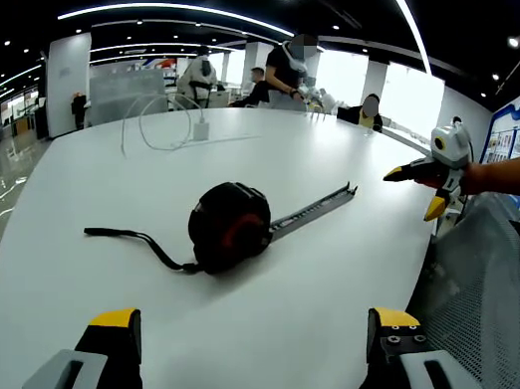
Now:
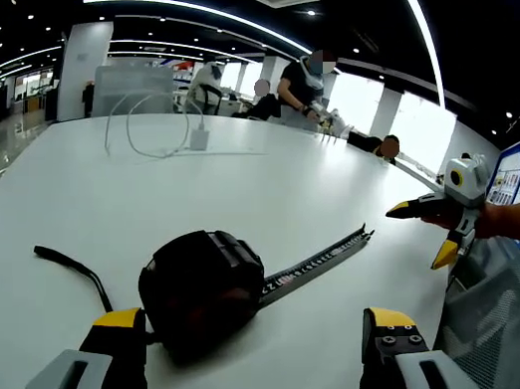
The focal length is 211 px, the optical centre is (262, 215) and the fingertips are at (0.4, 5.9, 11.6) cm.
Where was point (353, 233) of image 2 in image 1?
[339, 189]
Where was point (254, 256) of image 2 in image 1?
[262, 194]
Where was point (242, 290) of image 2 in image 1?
[257, 217]
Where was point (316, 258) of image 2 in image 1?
[309, 208]
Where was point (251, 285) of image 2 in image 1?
[262, 215]
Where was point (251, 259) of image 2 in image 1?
[260, 196]
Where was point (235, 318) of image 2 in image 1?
[253, 243]
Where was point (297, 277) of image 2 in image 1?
[295, 220]
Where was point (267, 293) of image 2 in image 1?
[274, 232]
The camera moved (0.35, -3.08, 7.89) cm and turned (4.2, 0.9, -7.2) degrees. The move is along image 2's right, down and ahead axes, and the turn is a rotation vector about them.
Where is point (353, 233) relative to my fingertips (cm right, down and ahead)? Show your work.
Match in image 1: (339, 189)
Lens distortion: too large to triangulate
Depth by eye ≈ 32.3 cm
Right of the camera ≈ 14.9 cm
Down from the camera ≈ 2.9 cm
From the fingertips = (right, down, depth) − fingertips = (14.9, 2.9, 32.3) − (0.4, 5.9, 11.6) = (14.5, -3.0, 20.7) cm
Between the fingers? no
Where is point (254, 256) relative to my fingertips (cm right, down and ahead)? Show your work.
Match in image 1: (262, 194)
Lens distortion: small
Corrected for the turn = (262, 194) rotated by (-4.2, -0.9, 7.2) degrees = (260, 209)
Shift in y = 209 − 256 = -47 px
Pixels from centre = 209 − 215 = -6 px
Depth = (focal length × move down − pixels from centre × move ahead) / shift = (211 × (-3.08) − (-6) × 7.89) / (-47) = (-649.88 − (-47.34)) / (-47) = -602.54 / (-47) = 12.8 cm
Right of the camera = (x − centre x) × depth / focal length = (254 − 262) × 12.8 / 211 = -0.5 cm
Down from the camera = (y − centre y) × depth / focal length = (256 − 215) × 12.8 / 211 = 2.5 cm
From the fingertips = (right, down, depth) − fingertips = (-0.5, 2.5, 12.8) − (0.4, 5.9, 11.6) = (-0.9, -3.4, 1.2) cm
Between the fingers? no
